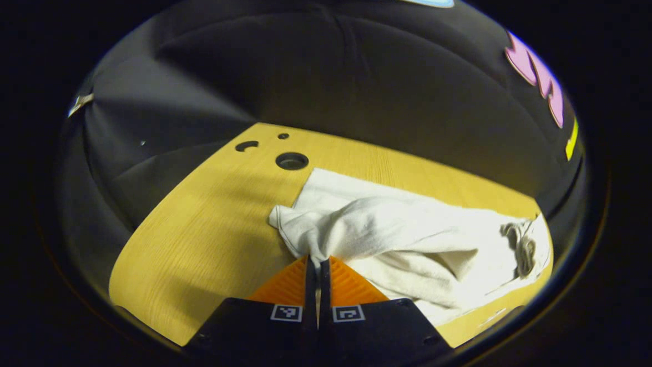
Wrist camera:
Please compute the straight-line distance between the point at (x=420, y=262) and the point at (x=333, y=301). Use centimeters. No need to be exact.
10 centimeters

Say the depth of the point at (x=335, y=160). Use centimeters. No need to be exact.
30 centimeters

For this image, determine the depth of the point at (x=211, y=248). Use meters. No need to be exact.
0.14 meters

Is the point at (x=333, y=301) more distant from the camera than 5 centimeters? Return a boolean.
true

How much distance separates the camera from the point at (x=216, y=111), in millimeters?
323 millimeters

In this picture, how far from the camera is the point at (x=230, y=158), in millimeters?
262 millimeters

